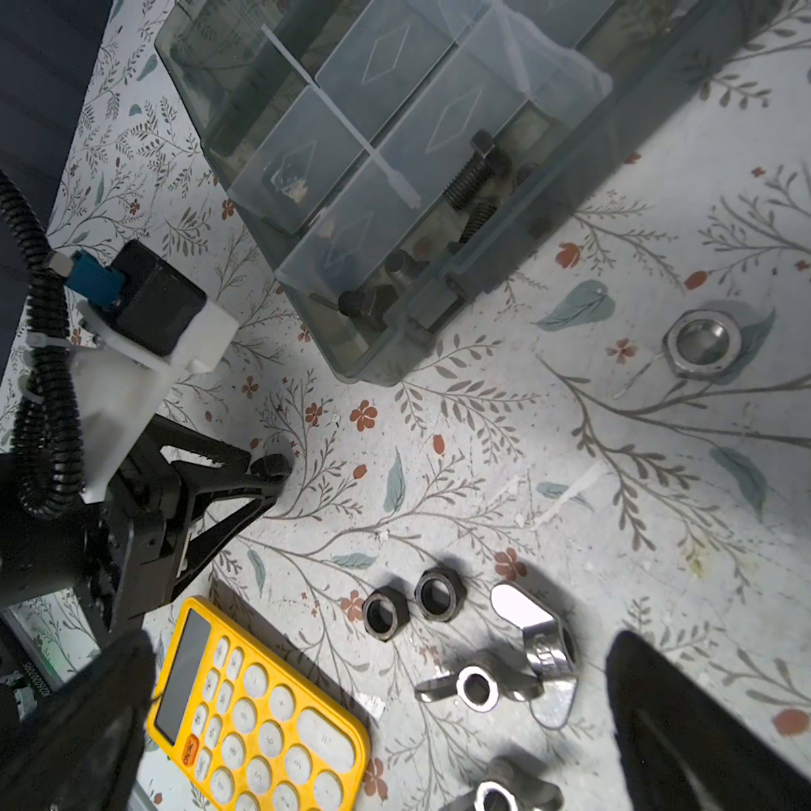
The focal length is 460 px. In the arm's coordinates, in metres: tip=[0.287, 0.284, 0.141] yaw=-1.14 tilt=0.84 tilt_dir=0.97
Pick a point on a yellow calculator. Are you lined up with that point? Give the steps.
Yellow calculator: at (247, 723)
Where the gripper would land if it went straight down: (521, 574)
Offset right in the image ~ -0.151 m
Offset up in the image ~ -0.079 m
Image right, in the arm's axes = (cos(yaw), sin(yaw)) = (cos(-1.14), sin(-1.14)) = (0.418, -0.909)
Image up, in the arm's axes = (-sin(yaw), cos(yaw)) = (0.909, 0.418)
Move = offset right * image right + offset up * image up = -0.151 * (0.418, -0.909) + (-0.079) * (0.909, 0.418) = (-0.135, 0.104) m
Target = tip + move = (0.287, 0.284) + (-0.135, 0.104) = (0.152, 0.388) m
Distance to move = sqrt((-0.135)**2 + 0.104**2) = 0.170 m
Lined up (within 0.02 m)? 0.170 >= 0.02, so no
